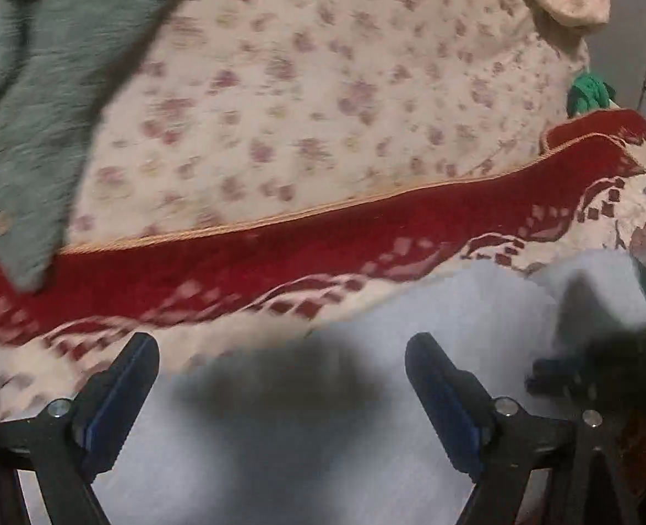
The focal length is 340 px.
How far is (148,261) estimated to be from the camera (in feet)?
1.207

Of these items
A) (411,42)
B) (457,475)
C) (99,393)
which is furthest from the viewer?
(411,42)

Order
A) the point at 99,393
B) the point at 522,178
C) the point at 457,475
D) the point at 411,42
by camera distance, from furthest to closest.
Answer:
the point at 522,178
the point at 411,42
the point at 457,475
the point at 99,393

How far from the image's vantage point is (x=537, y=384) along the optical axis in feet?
0.785

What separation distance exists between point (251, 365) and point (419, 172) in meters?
0.353

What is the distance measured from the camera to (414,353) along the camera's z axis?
0.113m

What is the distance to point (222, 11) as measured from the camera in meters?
0.331

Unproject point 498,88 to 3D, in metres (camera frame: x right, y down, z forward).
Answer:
(0.334, -0.308, 0.504)

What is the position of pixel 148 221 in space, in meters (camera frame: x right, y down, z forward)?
(-0.209, -0.048, 0.368)

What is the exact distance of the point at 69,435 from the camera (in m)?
0.058

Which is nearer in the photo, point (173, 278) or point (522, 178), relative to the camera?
point (173, 278)

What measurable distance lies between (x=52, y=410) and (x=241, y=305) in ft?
1.002

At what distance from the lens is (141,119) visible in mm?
352

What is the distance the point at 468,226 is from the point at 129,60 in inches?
20.14

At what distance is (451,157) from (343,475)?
1.463 ft

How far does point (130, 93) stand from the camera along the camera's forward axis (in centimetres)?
33.9

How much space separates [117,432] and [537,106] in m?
0.736

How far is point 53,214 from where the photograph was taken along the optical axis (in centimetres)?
30.4

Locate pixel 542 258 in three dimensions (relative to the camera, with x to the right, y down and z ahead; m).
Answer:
(0.315, -0.001, 0.409)

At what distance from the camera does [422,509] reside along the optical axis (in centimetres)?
18.5

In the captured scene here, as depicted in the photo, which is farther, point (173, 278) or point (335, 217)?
point (335, 217)

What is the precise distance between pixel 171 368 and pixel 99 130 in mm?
308

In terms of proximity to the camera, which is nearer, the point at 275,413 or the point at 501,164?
the point at 275,413
